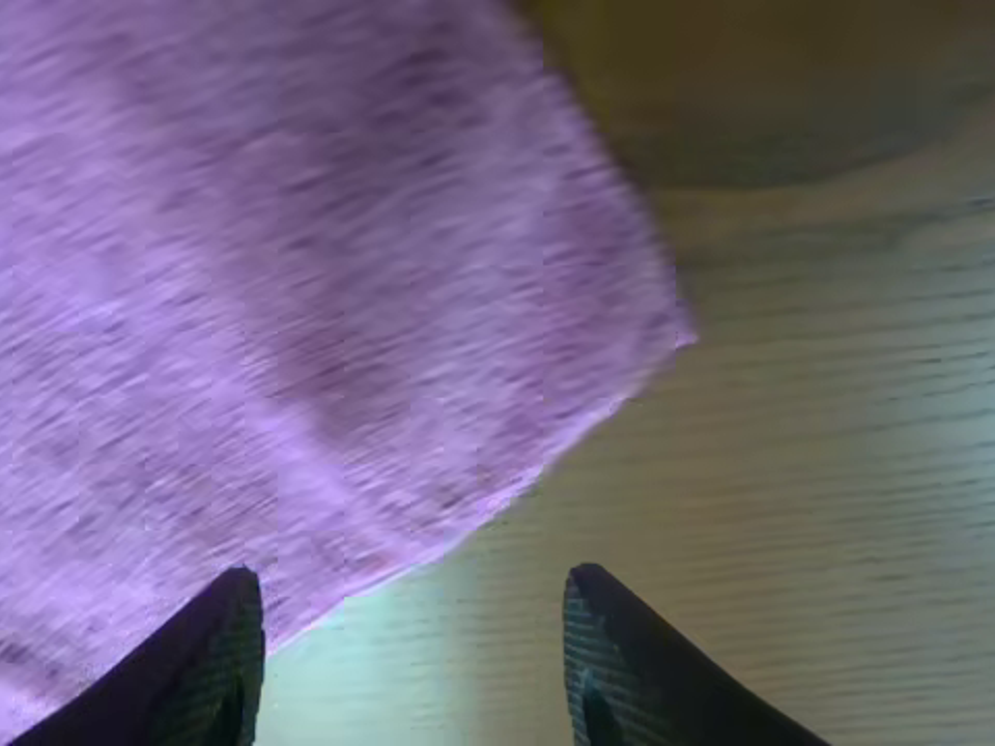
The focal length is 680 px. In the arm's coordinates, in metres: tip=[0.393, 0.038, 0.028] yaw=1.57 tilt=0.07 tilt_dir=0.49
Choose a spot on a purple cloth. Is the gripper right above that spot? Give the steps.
Purple cloth: pixel (210, 282)
Going straight down, the gripper lands at: (398, 455)
Error right in the picture ~ -0.030 m
Error up in the picture ~ 0.036 m
Picture right, in the arm's axes = (cos(yaw), sin(yaw)) = (cos(1.57), sin(1.57)) = (0.001, 1.000)
Picture up, in the arm's axes = (-sin(yaw), cos(yaw)) = (-1.000, 0.001)
Move = error right * picture right + error up * picture up = -0.030 * (0.001, 1.000) + 0.036 * (-1.000, 0.001) = (-0.036, -0.030) m
Goal = tip + move = (0.393, 0.038) + (-0.036, -0.030) = (0.357, 0.008) m
Length of the move = sqrt((-0.036)**2 + (-0.030)**2) = 0.047 m
Lined up (within 0.02 m)? 0.047 >= 0.02, so no
